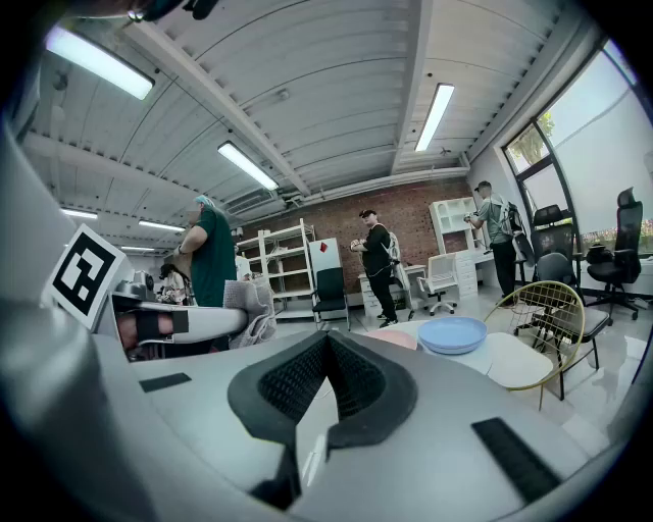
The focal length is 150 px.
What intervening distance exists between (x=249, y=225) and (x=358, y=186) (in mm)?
2982

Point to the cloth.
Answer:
(251, 311)

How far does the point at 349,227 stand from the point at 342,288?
4.616 feet

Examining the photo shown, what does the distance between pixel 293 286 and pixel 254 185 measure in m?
2.295

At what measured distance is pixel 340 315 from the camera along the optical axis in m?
2.660

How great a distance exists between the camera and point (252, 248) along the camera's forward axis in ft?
12.248

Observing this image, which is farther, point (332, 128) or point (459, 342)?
point (332, 128)

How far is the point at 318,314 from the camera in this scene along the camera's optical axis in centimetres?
267.5

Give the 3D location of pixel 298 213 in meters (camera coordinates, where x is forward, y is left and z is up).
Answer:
(3.546, 0.722, 1.056)

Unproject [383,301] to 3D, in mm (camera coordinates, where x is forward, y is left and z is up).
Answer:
(2029, -752, -601)

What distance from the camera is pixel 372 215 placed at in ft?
6.734

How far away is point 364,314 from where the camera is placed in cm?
269.4

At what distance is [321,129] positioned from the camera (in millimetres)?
1769

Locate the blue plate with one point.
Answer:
(453, 334)

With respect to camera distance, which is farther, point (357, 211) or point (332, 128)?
point (357, 211)

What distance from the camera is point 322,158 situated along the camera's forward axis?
240.8 cm

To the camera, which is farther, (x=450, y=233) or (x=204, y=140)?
(x=450, y=233)

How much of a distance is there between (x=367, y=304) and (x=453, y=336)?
89.29 inches

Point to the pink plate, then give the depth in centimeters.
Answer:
[393, 337], 52.8 centimeters

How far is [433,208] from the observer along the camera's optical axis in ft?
8.682
